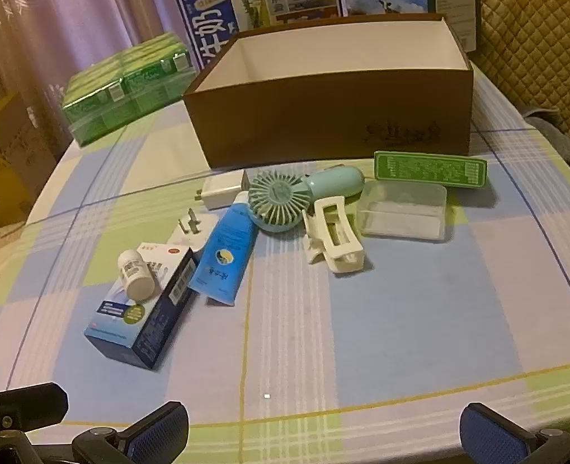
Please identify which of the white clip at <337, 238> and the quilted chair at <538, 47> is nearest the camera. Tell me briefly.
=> The white clip is closest.
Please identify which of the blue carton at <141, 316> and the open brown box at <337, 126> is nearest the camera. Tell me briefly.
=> The blue carton is closest.
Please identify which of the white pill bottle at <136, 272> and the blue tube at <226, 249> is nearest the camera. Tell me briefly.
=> The white pill bottle is closest.
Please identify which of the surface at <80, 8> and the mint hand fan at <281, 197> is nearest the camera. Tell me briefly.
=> The mint hand fan at <281, 197> is closest.
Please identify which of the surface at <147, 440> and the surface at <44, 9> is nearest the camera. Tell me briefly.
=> The surface at <147, 440> is closest.
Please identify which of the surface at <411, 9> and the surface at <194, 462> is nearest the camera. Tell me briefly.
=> The surface at <194, 462> is closest.
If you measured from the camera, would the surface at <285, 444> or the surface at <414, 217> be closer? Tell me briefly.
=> I'd say the surface at <285, 444>.
